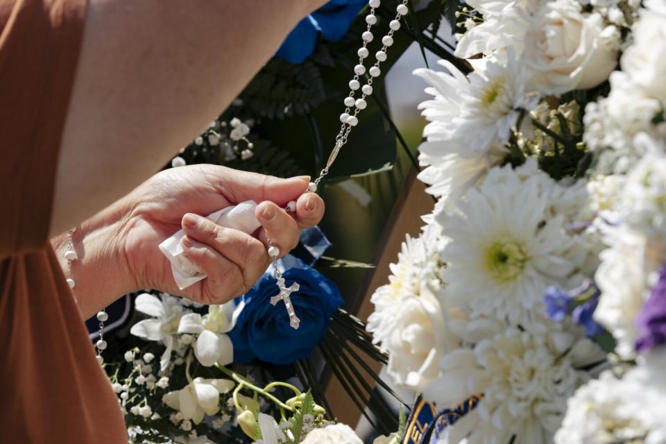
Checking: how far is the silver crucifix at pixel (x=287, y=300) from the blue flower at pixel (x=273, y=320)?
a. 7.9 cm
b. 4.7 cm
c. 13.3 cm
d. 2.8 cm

a.

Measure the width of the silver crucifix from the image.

1.8 cm

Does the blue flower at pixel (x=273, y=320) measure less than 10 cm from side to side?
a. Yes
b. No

a.

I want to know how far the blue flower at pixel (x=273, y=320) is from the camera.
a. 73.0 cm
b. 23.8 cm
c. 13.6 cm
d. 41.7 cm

a.

